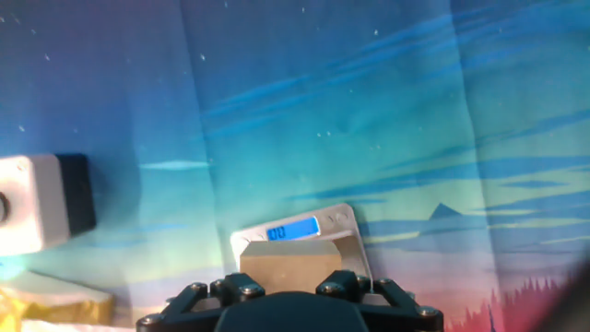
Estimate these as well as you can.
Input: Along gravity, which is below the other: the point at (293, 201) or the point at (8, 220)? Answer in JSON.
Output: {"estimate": "point at (293, 201)"}
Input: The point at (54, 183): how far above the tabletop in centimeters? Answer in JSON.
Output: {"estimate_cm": 4.8}
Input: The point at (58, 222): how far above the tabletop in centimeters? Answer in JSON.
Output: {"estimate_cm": 5.0}
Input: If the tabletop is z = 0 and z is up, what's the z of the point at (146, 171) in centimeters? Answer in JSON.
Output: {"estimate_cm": 0.0}
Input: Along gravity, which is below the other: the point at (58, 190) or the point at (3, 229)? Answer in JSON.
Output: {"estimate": "point at (58, 190)"}
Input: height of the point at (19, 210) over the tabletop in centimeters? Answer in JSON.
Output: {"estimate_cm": 6.8}
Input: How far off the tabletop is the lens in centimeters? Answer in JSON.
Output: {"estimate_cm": 36.1}
